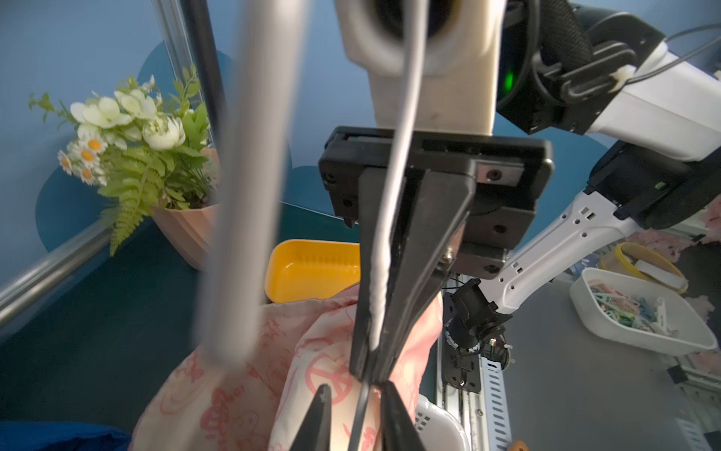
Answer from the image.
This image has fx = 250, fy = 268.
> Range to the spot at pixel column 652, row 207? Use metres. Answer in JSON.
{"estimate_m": 0.290}
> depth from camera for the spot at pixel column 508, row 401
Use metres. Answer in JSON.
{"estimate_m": 0.461}
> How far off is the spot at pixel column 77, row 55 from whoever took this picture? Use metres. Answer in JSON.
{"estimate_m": 0.410}
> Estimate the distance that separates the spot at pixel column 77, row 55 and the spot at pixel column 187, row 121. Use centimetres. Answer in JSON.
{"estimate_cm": 25.5}
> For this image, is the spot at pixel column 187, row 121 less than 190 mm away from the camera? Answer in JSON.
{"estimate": false}
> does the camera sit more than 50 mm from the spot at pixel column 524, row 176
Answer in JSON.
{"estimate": true}
